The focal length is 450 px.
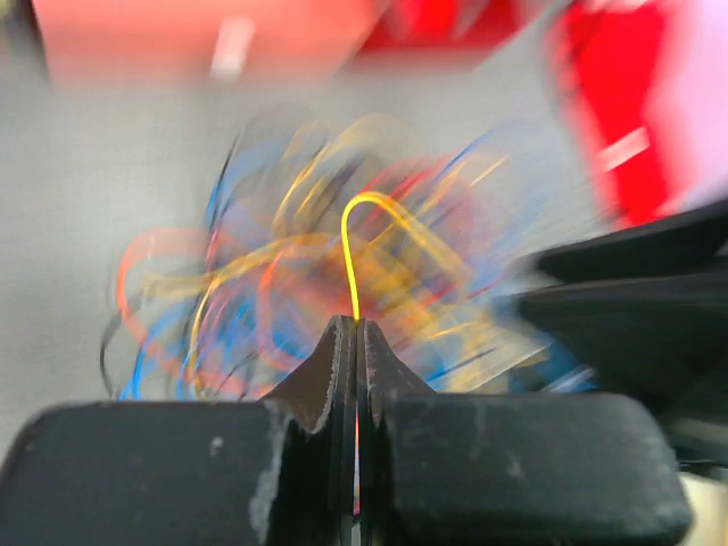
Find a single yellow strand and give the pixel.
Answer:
[352, 279]

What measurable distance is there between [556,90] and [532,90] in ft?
0.152

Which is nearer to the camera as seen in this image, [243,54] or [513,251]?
[243,54]

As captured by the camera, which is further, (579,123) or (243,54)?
(579,123)

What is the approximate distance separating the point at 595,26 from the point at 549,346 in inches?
18.35

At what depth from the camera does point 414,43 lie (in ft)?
1.092

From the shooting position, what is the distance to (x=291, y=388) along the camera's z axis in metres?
0.087

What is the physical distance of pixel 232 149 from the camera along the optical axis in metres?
0.305

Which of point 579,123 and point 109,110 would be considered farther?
point 579,123

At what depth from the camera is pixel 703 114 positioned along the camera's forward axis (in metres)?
0.583

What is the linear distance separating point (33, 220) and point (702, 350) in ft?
1.048

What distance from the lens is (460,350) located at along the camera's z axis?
1.282 feet

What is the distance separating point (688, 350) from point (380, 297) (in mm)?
217

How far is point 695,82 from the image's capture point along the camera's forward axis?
58.0 cm

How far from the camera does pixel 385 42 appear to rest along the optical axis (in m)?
0.323

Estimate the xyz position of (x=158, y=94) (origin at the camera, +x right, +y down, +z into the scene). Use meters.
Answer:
(-0.132, -0.116, 0.283)

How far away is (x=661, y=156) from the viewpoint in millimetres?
607

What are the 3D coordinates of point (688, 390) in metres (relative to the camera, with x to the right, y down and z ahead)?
(0.125, 0.045, 0.171)
